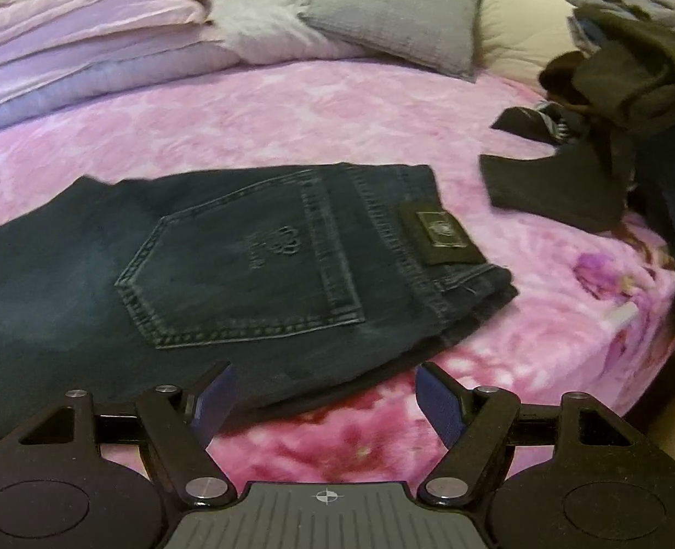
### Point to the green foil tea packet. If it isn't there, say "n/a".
n/a

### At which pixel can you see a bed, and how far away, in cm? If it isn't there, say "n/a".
<272, 123>, 56 cm

